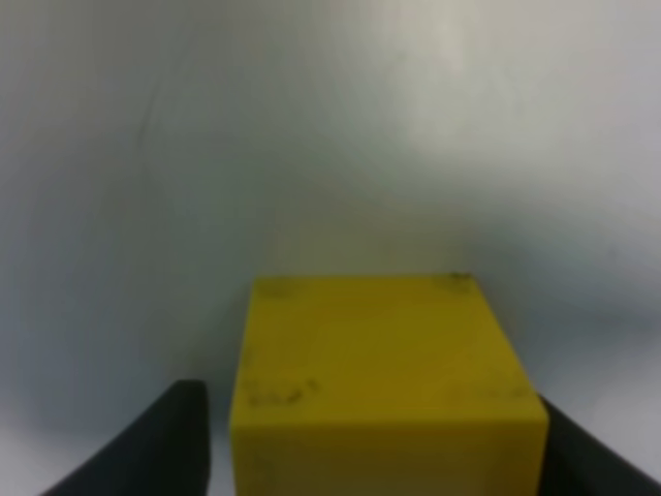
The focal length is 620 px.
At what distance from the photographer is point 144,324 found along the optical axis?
0.364 ft

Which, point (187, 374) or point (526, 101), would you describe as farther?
point (187, 374)

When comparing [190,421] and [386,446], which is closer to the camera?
[386,446]

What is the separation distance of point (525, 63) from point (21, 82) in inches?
2.88

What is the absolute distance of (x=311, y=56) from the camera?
0.091 m

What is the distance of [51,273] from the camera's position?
10.5cm

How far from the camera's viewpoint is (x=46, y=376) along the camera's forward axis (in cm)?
11.5

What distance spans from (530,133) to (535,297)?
3.0 centimetres

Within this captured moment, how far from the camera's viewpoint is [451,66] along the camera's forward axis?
93 millimetres

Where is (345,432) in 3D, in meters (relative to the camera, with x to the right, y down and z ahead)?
(0.001, 0.022, 0.077)

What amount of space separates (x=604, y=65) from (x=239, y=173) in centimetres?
5.7

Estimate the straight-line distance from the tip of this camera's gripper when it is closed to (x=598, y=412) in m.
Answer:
0.048

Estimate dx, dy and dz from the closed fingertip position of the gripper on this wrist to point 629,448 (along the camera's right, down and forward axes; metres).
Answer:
(0.056, 0.010, 0.005)

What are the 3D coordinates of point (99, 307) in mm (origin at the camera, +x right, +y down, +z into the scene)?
(-41, 10, 109)

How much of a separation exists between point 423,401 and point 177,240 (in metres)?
0.049

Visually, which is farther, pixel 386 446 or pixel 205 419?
pixel 205 419

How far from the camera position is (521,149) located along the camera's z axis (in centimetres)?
9.9

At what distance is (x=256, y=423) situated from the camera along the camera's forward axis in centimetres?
7.6

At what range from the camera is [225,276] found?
0.107m

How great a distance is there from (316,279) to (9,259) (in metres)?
0.051

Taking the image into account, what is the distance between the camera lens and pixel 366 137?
0.317ft

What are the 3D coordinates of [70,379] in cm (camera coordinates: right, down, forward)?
(-4.9, 2.3, 11.6)

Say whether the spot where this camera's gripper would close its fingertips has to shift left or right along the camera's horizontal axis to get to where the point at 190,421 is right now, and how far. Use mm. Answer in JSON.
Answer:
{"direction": "left", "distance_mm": 28}

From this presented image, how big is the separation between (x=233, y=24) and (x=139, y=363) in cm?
6.2
